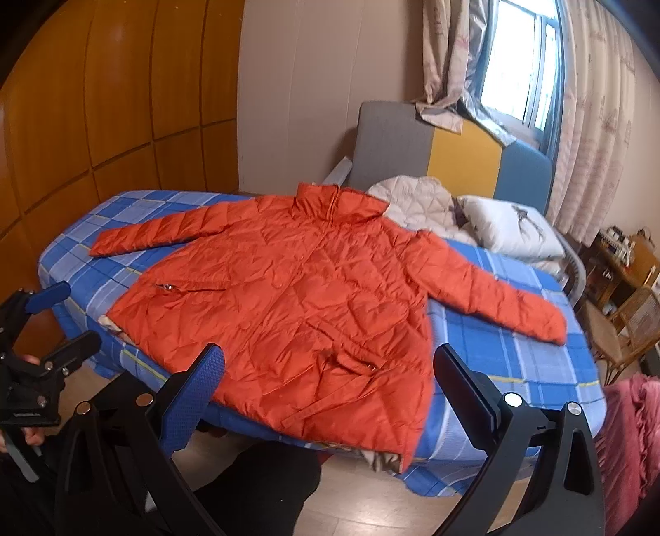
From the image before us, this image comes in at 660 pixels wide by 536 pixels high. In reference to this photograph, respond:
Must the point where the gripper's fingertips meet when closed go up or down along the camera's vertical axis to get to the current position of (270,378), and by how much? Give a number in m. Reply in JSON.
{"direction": "down", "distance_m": 0.085}

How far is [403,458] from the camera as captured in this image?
0.20m

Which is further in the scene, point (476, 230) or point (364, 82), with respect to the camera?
point (364, 82)

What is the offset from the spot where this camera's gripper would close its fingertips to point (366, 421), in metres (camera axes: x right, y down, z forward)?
(0.037, 0.114, 0.104)

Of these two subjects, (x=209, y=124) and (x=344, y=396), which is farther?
(x=209, y=124)

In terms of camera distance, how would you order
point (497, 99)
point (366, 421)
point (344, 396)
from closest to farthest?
point (366, 421)
point (344, 396)
point (497, 99)

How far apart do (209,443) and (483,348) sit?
2.797 feet

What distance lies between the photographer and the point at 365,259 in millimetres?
490

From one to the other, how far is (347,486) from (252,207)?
0.85m

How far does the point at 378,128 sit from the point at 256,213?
2.877 feet

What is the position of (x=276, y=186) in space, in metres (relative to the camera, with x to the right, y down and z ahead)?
(-0.398, -0.667, 1.785)

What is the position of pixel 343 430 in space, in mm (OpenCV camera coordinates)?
(14, 158, 227)

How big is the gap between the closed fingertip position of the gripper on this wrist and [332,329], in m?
0.23

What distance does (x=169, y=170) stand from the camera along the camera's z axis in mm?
1107

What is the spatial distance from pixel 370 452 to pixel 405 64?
1682mm

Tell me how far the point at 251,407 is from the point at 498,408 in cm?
25.6

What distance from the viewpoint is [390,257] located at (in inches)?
19.75

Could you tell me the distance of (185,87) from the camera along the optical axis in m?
0.94

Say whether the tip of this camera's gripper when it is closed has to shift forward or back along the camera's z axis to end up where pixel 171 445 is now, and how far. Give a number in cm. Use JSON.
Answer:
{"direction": "back", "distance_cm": 7.2}

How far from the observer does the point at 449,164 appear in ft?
3.60

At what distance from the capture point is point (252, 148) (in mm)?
1636

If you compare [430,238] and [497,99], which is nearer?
[430,238]

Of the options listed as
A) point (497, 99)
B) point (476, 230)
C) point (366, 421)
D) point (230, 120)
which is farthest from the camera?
point (230, 120)

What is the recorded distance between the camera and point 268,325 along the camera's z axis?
0.35 m

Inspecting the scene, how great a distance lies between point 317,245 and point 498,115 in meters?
1.49

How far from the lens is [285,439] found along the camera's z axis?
28.2 centimetres

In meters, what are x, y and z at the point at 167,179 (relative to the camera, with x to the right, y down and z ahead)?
(-0.890, -0.529, 1.120)
